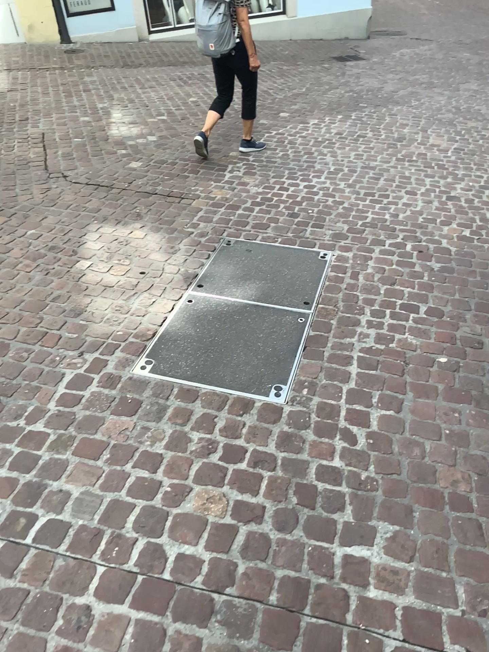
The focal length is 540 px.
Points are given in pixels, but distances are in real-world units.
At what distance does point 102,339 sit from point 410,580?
1565mm

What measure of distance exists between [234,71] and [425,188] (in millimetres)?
1661

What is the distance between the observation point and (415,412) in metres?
2.04

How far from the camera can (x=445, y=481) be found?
1771 millimetres

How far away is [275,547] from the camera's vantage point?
157 centimetres

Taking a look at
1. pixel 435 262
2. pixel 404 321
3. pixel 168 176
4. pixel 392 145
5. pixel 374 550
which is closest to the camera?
pixel 374 550

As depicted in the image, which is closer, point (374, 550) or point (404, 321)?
point (374, 550)

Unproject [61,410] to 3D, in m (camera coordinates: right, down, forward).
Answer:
(-0.69, 0.35, 2.05)

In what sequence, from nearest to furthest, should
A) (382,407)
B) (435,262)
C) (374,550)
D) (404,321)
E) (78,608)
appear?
1. (78,608)
2. (374,550)
3. (382,407)
4. (404,321)
5. (435,262)

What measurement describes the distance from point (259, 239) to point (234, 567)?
2.10m

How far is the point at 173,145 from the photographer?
15.5 feet

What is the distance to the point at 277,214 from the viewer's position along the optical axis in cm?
355

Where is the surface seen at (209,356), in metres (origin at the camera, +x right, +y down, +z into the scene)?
(-0.15, 0.16, 2.32)

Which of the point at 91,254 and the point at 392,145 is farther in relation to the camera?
the point at 392,145

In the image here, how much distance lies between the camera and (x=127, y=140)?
15.8 ft

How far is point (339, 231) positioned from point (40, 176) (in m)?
2.29

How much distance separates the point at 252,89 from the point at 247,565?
356 cm

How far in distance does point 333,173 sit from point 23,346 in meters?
2.75

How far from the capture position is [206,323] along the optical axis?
2531 millimetres

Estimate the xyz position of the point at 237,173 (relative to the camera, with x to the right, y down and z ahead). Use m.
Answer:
(-0.05, -1.12, 4.16)

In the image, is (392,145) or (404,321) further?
(392,145)

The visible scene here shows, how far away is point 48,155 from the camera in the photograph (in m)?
4.44

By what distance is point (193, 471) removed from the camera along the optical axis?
1.81m
